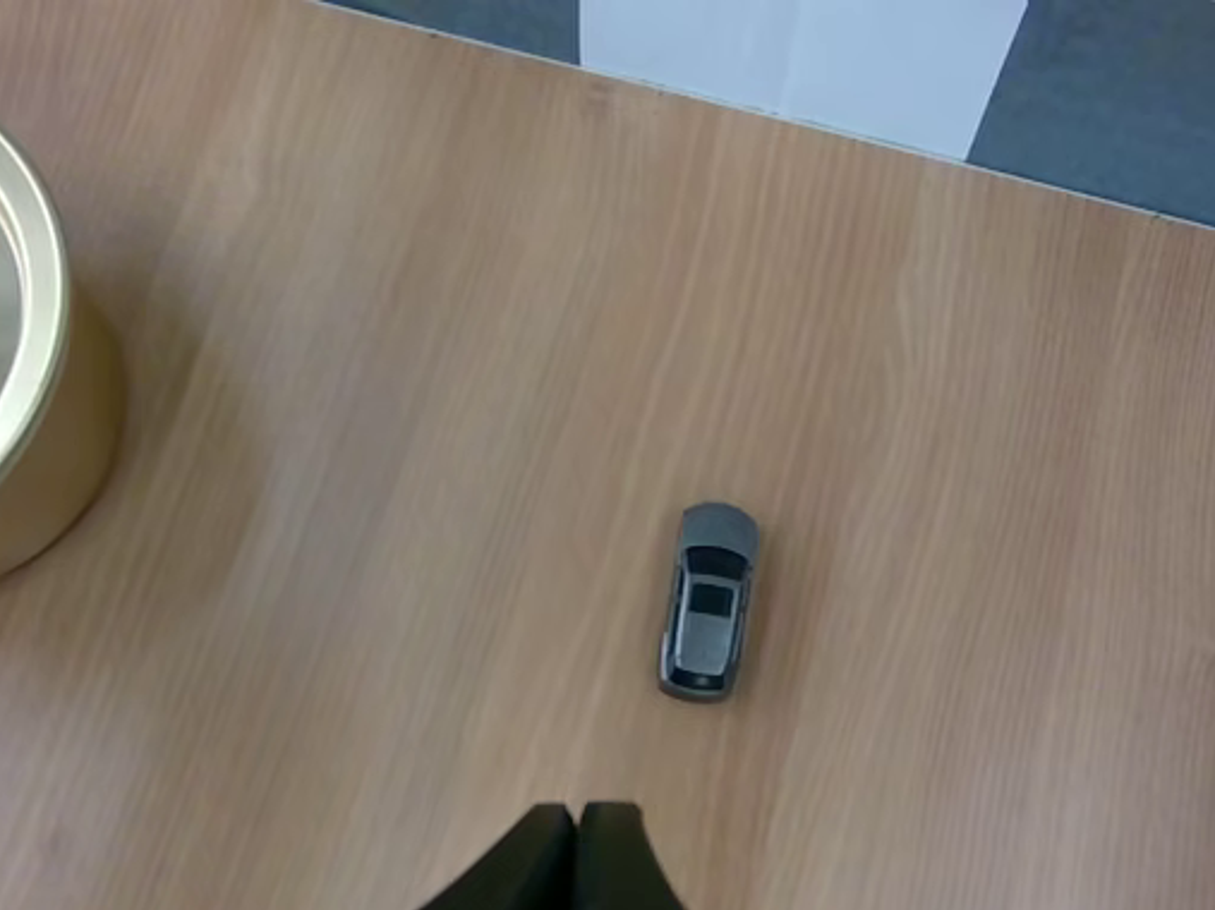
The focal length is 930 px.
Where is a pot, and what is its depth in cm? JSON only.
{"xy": [20, 377], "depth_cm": 25.8}
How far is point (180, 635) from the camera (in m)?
0.314
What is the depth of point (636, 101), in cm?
36.2
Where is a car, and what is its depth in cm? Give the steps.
Position in the image: (712, 561)
Opposite edges: (694, 700), (723, 504)
Apparent size = √((723 - 694)² + (700 - 504)²) = 198 px
Physical size ≈ 6.7 cm
Depth = focal length · physical size / apparent size = 930 · 6.7 / 198 = 31.5 cm
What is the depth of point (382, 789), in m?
0.306
